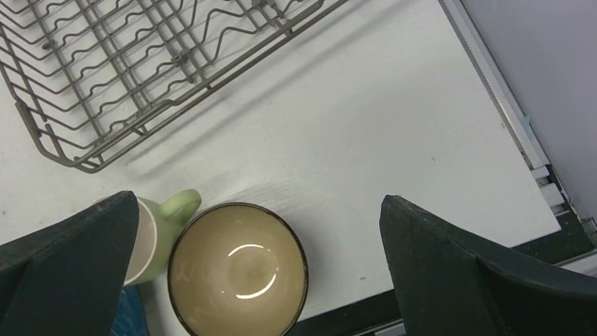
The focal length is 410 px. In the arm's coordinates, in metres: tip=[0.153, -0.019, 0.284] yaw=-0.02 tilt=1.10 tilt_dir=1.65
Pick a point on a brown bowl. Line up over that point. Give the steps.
Brown bowl: pixel (239, 259)
Spot straight below the gripper: (308, 225)
Offset right in the picture ≈ -0.070 m
Offset up in the picture ≈ -0.033 m
Picture right, in the arm's axes = (cos(yaw), sin(yaw)) = (cos(-0.02), sin(-0.02)) = (1.000, -0.020)
Picture up, in the arm's axes = (-sin(yaw), cos(yaw)) = (0.020, 1.000)
Move = offset right × picture right + offset up × picture up = -0.070 × (1.000, -0.020) + (-0.033) × (0.020, 1.000) = (-0.071, -0.032) m
New position = tip + move = (0.153, -0.019) + (-0.071, -0.032) = (0.082, -0.051) m
Length of the move = √((-0.071)² + (-0.032)²) = 0.078 m
Lined up before moving (within 0.02 m)? 0.078 ≥ 0.02, so no
